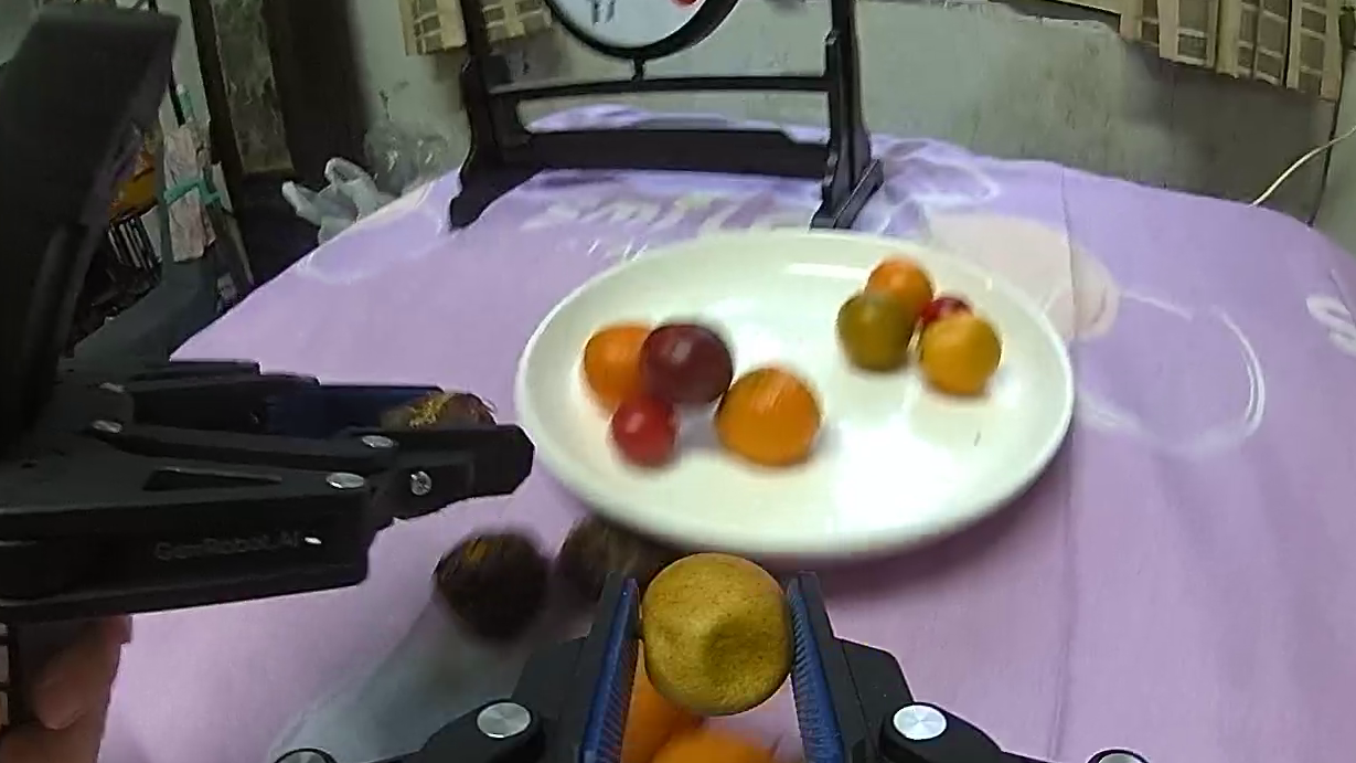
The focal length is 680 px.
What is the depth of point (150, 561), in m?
0.077
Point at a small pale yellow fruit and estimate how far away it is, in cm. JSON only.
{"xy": [718, 647], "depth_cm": 10.7}
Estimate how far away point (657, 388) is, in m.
0.273
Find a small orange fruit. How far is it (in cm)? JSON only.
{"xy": [767, 419], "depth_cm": 27.0}
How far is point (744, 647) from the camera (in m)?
0.108
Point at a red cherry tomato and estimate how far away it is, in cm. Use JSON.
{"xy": [644, 428], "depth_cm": 27.5}
